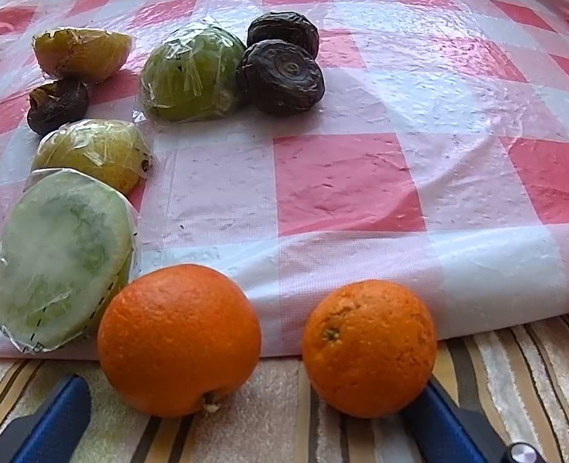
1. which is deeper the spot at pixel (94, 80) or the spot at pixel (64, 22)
the spot at pixel (64, 22)
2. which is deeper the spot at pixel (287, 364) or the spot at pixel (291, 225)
the spot at pixel (291, 225)
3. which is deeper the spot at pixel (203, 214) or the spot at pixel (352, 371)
the spot at pixel (203, 214)
